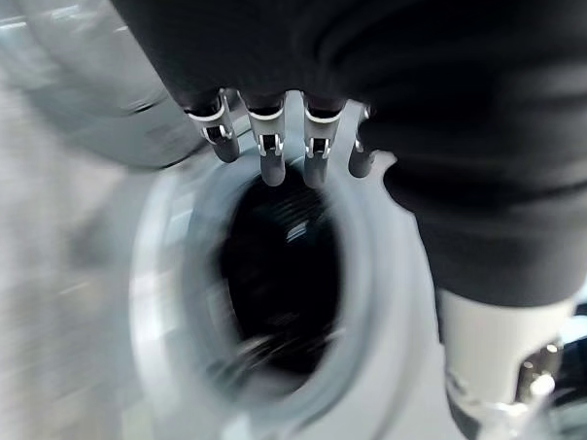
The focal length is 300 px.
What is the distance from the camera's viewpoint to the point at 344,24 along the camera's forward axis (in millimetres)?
56

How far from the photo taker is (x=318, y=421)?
1.007 feet

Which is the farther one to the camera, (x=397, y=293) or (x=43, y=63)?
(x=43, y=63)

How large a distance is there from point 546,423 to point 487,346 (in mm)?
222

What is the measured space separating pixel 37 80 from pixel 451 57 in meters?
0.511

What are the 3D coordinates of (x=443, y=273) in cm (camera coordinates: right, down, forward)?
(3.7, 1.3, 7.3)

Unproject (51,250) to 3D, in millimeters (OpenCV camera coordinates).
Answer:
(-466, 59, 604)

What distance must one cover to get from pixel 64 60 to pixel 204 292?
345 mm

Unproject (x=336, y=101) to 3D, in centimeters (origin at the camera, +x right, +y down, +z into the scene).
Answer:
(1.4, -3.9, 10.2)

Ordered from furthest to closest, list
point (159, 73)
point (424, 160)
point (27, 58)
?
point (27, 58) > point (159, 73) > point (424, 160)

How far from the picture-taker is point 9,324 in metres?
0.517

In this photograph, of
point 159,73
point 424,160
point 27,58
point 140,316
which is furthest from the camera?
point 140,316

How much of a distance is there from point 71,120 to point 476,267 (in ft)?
1.700

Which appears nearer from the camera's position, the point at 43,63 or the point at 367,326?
the point at 367,326

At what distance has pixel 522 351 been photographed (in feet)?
0.230

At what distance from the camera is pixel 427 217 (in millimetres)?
67

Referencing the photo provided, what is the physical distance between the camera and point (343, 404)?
290 mm

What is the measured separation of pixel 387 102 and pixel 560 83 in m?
0.028

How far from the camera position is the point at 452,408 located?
97mm

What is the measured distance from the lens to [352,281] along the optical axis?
0.314m

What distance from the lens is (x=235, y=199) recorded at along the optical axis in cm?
43.8

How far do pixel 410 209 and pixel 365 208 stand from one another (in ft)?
0.766

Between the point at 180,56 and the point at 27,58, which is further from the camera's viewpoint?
the point at 27,58
